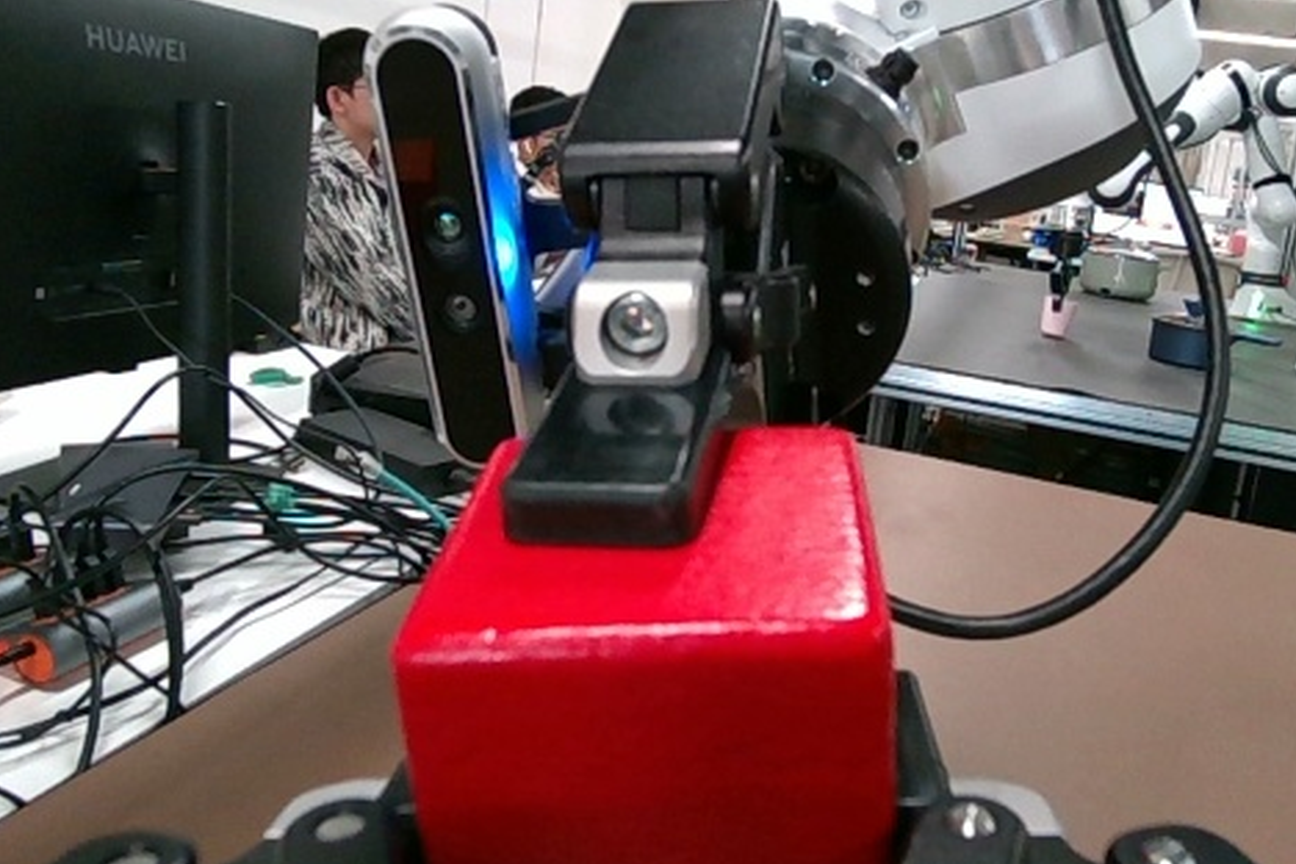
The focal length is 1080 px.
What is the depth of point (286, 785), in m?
0.54
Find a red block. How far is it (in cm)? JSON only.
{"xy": [652, 729], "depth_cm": 10.3}
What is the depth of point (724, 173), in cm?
14.0
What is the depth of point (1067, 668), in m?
0.77
